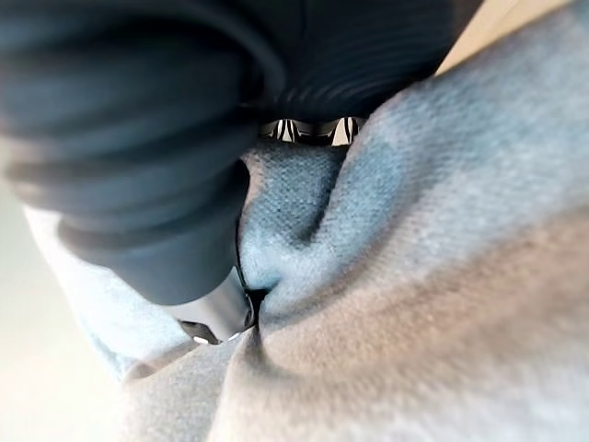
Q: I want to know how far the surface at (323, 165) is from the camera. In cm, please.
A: 7.8 cm.
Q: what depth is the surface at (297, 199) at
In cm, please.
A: 7.5 cm.
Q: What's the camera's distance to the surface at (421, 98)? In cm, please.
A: 6.7 cm.
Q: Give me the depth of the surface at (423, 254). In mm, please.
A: 65 mm.
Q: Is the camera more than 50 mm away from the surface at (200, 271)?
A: Yep.
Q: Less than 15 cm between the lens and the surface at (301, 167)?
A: Yep.
